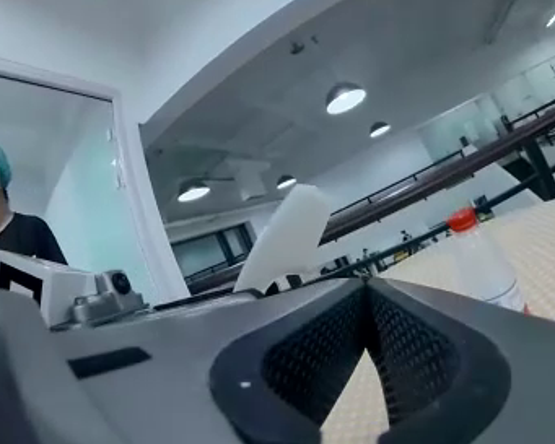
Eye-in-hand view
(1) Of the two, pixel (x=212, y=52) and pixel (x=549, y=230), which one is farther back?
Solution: pixel (x=212, y=52)
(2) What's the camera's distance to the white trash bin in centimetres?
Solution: not in this picture
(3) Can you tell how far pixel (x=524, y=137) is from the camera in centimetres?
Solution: 60.6 centimetres
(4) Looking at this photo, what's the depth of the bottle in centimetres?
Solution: 20.8 centimetres
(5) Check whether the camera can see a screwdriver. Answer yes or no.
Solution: no
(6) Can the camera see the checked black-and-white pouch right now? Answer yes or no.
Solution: no
